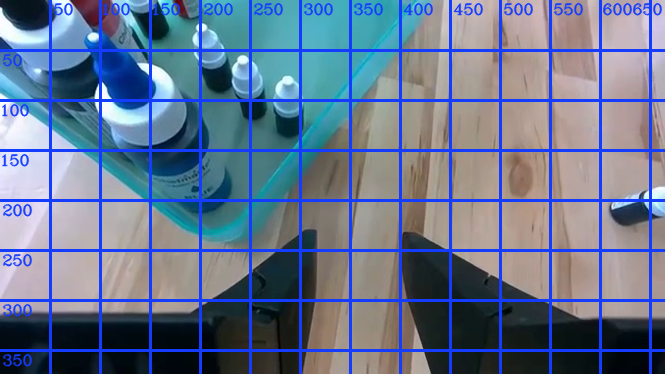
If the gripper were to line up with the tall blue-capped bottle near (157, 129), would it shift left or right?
Should be left.
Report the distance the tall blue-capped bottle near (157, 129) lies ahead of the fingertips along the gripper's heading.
That'd be 1.2 inches.
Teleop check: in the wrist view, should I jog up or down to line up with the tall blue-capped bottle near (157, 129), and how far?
Around 1.3 inches up, I think.
